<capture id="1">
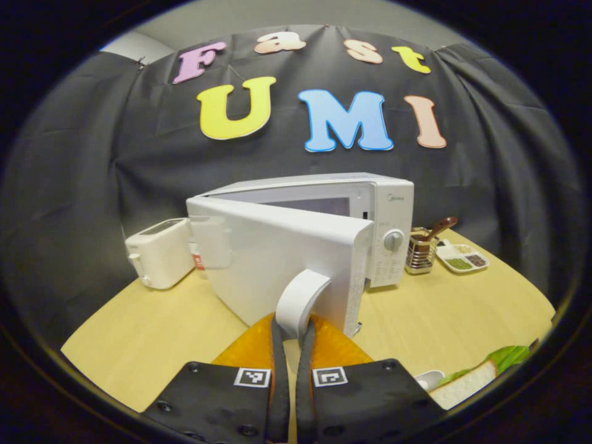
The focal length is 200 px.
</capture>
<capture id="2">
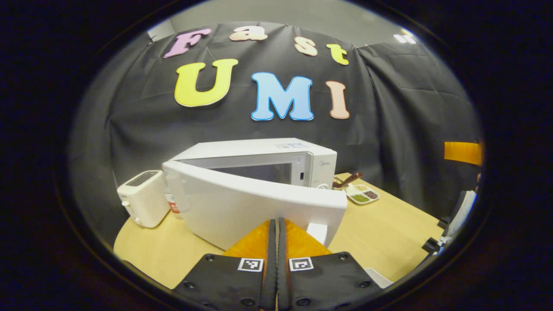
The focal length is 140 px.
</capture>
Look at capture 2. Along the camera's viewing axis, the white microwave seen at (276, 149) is 36.9 cm out.
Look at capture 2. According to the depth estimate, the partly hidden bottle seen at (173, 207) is 37.0 cm from the camera.
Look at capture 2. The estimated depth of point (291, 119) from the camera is 73.3 cm.
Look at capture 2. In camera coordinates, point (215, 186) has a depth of 16.7 cm.
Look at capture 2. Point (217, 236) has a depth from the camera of 23.2 cm.
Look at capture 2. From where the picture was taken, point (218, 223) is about 19.9 cm away.
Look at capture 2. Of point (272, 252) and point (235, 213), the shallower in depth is point (272, 252).
